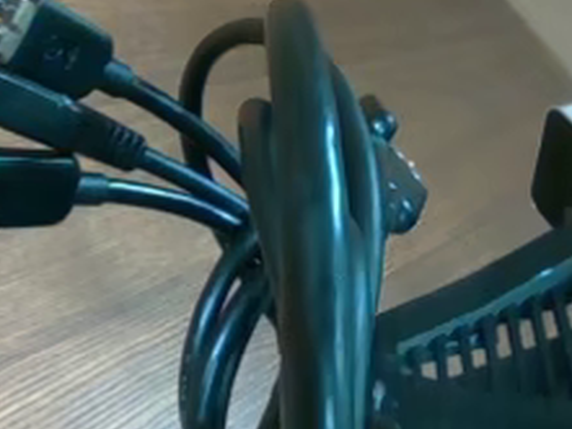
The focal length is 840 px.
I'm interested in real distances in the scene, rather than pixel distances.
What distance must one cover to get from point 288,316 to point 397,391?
7.0 cm

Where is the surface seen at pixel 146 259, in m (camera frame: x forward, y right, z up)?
(0.377, -0.061, -0.019)

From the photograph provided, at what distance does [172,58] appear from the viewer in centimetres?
46.8

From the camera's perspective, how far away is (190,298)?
37.9 cm

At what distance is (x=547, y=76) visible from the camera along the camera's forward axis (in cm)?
75.1

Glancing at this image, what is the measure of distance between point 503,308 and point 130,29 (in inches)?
13.68

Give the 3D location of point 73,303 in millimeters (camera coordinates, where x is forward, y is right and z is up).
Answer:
(345, -85, -35)

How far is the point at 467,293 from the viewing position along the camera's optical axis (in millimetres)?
162

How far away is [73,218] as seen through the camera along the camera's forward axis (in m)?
0.37

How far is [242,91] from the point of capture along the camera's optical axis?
1.589 ft

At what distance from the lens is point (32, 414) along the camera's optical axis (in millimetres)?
311

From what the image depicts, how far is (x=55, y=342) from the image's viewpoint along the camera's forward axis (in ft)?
1.09

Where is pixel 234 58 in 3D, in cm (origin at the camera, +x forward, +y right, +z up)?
(50.0, -3.0, 9.4)

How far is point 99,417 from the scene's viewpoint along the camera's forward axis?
0.32 meters
